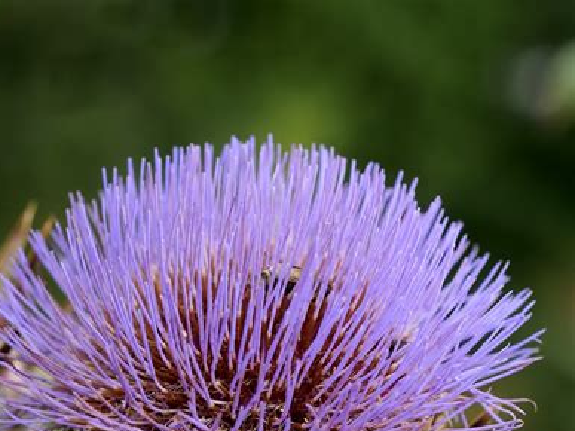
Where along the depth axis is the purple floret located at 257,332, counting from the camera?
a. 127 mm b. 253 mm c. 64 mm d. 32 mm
b
